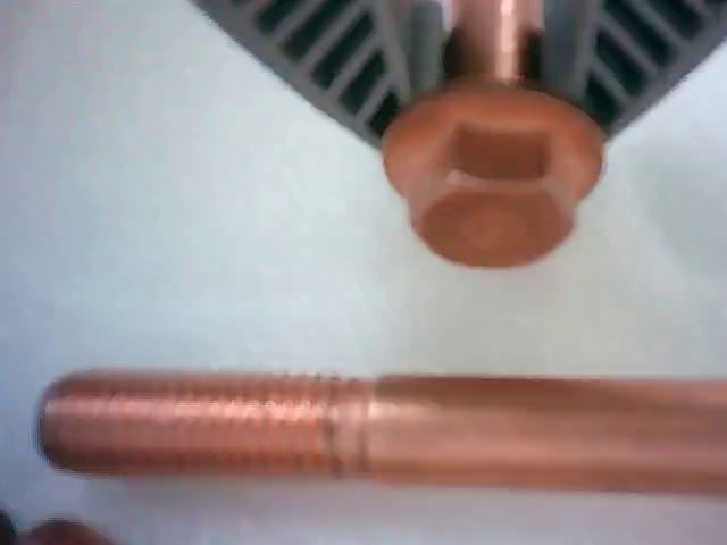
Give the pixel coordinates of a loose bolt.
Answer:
(375, 436)

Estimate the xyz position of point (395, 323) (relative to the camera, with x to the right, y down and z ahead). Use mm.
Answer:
(9, 13, 135)

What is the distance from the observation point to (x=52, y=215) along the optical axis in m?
0.13

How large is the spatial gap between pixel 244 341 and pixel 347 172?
0.182ft

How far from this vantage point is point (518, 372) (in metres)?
0.14

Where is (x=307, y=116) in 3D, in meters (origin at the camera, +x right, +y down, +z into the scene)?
(-0.013, -0.036, 0.116)

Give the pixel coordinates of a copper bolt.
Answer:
(491, 183)

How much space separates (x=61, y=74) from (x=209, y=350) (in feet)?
0.25

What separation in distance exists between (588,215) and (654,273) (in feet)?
0.07

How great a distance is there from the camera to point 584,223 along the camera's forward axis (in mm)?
121

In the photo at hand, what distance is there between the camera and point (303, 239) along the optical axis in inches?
5.04

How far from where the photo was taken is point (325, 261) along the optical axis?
13.0 cm

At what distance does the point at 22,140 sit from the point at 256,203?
0.189 ft

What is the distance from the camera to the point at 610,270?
0.12 meters

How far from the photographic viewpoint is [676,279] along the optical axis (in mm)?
125

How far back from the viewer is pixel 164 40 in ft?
0.37
